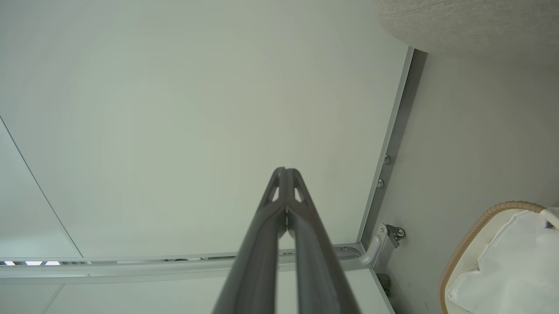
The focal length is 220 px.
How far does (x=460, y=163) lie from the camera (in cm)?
51.6

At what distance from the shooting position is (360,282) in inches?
29.85

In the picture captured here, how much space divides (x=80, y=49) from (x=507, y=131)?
98.4cm

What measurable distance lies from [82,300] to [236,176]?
64.9 cm

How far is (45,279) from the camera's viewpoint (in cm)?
70.2

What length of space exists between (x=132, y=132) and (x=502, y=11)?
761mm

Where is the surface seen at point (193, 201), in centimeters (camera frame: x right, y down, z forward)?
(-29.9, 15.8, 75.1)

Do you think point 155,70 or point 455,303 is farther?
point 155,70

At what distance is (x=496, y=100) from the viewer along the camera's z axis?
42.4 cm

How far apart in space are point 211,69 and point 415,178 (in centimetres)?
70.1

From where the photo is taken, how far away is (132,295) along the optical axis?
68.8cm

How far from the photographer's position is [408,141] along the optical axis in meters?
0.708

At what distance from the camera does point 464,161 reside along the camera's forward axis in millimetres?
502

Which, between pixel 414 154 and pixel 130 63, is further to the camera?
pixel 414 154

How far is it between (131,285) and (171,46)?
0.788 m

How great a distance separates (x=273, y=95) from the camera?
2.035ft

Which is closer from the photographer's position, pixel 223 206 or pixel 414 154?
pixel 414 154

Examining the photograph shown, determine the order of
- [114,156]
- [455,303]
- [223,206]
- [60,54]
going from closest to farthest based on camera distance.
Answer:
[455,303]
[60,54]
[114,156]
[223,206]

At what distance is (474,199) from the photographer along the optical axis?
1.572ft

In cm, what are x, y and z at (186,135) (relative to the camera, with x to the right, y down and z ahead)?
(-27.8, -6.4, 64.4)

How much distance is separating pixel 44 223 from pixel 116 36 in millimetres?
715

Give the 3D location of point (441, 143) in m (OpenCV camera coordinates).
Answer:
(0.445, -0.035, 0.571)

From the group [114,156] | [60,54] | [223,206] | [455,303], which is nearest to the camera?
[455,303]
